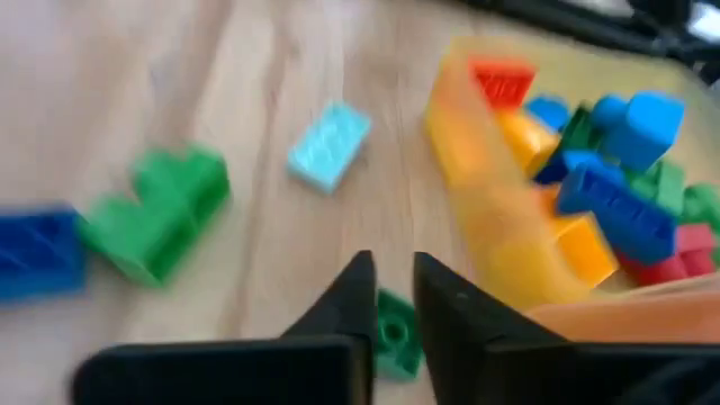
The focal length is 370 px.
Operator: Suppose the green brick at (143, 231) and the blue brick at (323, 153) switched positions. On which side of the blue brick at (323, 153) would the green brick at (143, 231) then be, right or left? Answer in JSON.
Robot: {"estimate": "right"}
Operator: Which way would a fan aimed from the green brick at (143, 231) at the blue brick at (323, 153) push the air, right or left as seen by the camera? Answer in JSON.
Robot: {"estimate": "right"}
